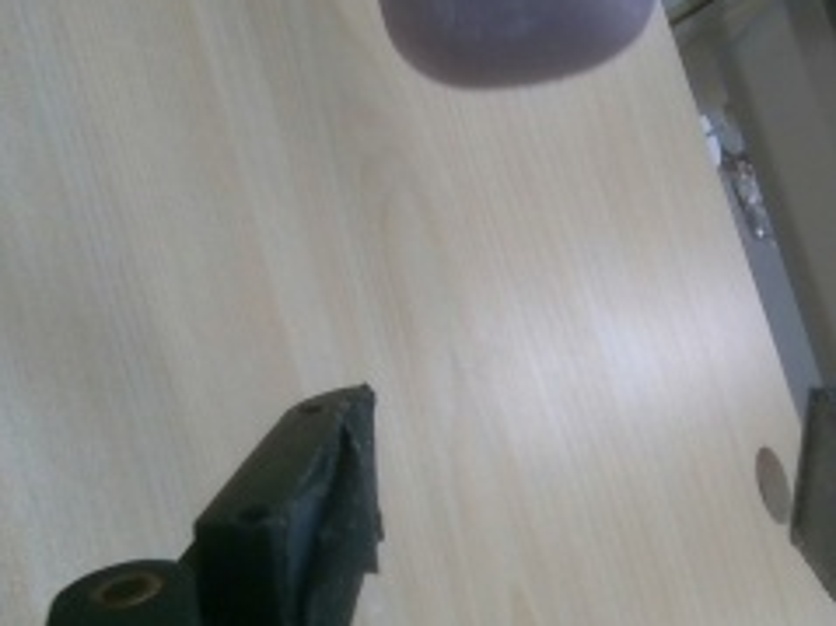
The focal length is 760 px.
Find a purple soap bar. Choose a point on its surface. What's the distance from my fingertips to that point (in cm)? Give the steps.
Where the fingertips would meet: pixel (576, 432), depth: about 11.2 cm
Purple soap bar: pixel (494, 29), depth: about 13.4 cm
Ahead = object depth - fingertip depth = 13.4 - 11.2 = 2.2 cm
Right of the fingertips: about -1.3 cm
Down from the fingertips: about -7.0 cm
Total distance = sqrt(ahead^2 + right^2 + down^2) = sqrt(2.2^2 + (-1.3)^2 + (-7.0)^2) = 7.5 cm
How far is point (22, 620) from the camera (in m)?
0.16
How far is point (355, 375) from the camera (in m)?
0.24
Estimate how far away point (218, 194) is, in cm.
22.1
